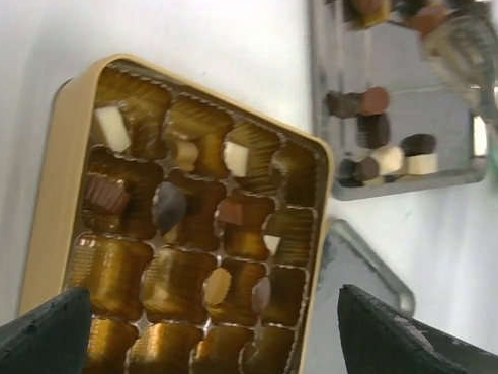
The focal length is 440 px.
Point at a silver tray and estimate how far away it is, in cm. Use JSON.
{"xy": [361, 58], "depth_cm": 41.2}
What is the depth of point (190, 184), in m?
0.255
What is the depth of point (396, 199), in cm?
46.9
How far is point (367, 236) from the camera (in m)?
0.442
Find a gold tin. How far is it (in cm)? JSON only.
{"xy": [183, 352], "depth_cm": 26.7}
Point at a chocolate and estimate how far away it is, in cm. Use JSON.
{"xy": [105, 197], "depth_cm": 23.8}
